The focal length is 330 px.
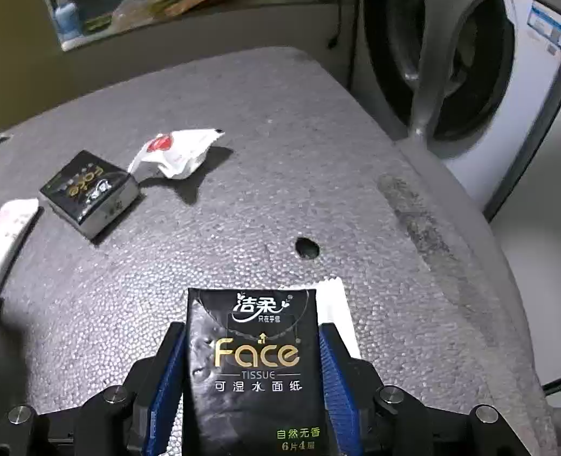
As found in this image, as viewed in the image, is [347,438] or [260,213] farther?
[260,213]

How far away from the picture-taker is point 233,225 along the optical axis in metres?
0.181

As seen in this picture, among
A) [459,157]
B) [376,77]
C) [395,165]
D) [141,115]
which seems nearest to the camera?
[395,165]

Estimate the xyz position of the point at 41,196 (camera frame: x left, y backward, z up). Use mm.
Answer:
(177, -200, 26)

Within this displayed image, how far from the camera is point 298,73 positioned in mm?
282

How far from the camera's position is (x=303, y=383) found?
93mm

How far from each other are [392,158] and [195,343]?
6.96 inches

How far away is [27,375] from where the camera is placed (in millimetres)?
125

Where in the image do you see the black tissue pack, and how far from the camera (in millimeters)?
[253,368], 94 millimeters

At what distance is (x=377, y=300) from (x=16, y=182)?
284mm

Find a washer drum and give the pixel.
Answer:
[466, 61]

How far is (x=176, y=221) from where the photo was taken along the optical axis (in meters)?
0.184

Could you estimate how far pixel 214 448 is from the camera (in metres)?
0.079

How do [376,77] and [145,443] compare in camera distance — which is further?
[376,77]

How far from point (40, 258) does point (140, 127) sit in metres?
0.129

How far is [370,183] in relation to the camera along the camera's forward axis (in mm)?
200

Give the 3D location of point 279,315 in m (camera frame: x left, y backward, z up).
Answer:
(0.000, -0.105, -0.028)

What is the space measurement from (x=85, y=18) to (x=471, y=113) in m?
0.918

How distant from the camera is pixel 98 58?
2.088ft
